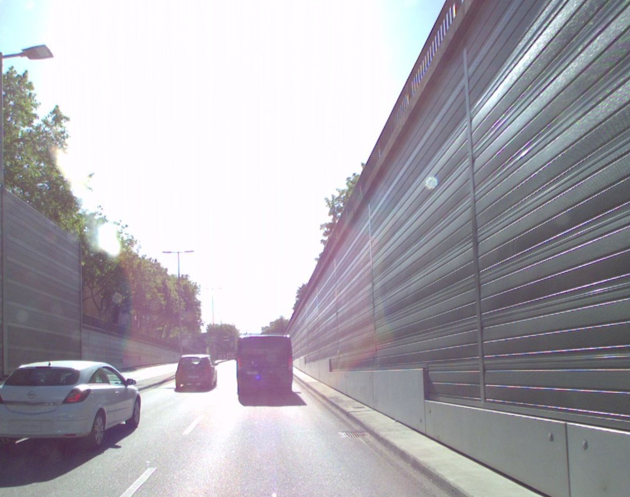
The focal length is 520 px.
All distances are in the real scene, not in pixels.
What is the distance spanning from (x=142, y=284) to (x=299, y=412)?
57581 mm

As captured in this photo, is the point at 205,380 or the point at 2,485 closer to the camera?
the point at 2,485

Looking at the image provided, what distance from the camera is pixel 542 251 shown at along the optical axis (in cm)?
525

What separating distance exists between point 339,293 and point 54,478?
12855mm

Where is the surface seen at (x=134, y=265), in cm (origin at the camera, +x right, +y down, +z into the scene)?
(-2233, 205, 6259)

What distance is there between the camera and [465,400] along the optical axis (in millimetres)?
6891

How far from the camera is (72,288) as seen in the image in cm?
1516

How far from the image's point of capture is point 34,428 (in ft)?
21.6

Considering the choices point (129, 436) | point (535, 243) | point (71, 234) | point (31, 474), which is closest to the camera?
point (535, 243)

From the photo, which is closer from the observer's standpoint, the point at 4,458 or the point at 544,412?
the point at 544,412

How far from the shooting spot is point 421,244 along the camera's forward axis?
898cm

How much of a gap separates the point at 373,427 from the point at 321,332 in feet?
45.6

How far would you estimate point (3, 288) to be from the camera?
1084 cm

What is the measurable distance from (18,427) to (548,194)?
7.04 metres

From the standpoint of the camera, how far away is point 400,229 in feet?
33.7

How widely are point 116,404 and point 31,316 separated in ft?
16.4

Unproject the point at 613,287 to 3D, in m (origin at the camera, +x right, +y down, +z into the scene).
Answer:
(2.18, 0.32, 4.21)

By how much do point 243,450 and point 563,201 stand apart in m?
5.54

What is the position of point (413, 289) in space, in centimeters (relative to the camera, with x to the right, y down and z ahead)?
(164, 73, 929)

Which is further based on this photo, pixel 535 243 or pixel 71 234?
pixel 71 234

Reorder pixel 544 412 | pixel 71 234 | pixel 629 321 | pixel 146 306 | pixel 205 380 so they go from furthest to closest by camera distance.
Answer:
pixel 146 306 > pixel 205 380 > pixel 71 234 > pixel 544 412 > pixel 629 321

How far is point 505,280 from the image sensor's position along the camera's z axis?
5.96 metres

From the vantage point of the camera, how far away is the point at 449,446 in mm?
7398
